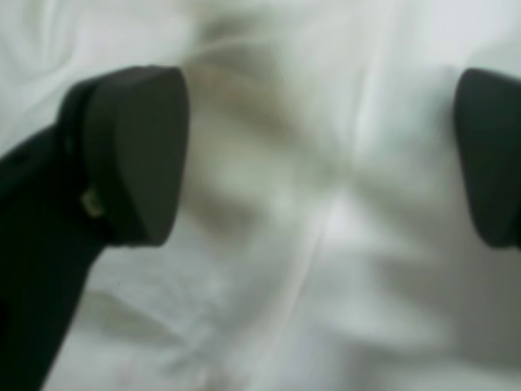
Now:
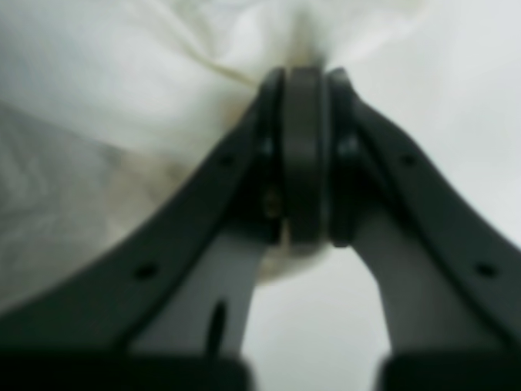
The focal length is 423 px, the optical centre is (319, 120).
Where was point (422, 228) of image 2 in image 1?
on the gripper
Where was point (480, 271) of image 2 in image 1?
on the gripper
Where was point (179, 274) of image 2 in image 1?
on the gripper
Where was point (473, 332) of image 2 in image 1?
on the gripper
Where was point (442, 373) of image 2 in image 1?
on the gripper
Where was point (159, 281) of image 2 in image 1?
on the gripper
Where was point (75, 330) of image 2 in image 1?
on the gripper
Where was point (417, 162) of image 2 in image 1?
on the gripper
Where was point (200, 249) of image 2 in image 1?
on the gripper
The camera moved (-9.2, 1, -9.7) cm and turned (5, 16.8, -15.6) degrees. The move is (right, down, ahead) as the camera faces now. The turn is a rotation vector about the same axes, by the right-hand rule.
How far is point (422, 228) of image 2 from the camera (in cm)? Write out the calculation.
In image 1: it moves with the camera, so can't triangulate
Depth by eye ~ 6.6 cm
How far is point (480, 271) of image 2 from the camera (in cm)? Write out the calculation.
In image 1: it moves with the camera, so can't triangulate
Depth by eye ~ 5.9 cm
